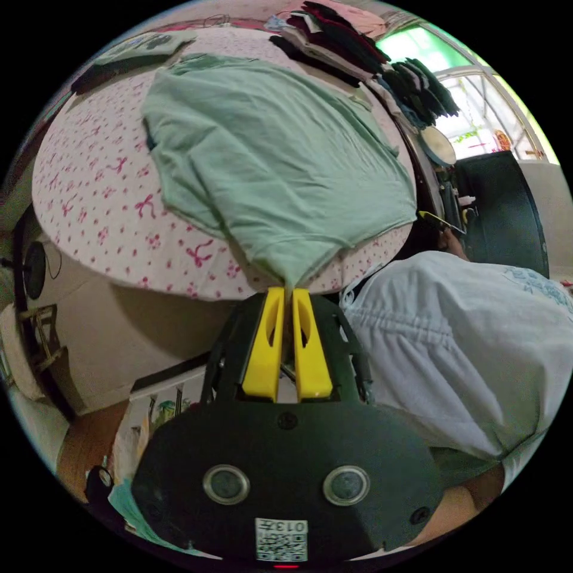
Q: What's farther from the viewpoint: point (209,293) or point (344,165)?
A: Point (344,165)
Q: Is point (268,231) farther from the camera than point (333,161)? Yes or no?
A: No
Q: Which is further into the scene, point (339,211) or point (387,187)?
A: Point (387,187)
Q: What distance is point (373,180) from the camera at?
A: 13.4 inches
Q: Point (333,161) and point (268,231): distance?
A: 9.1 inches
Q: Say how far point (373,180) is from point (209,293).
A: 17.5 inches
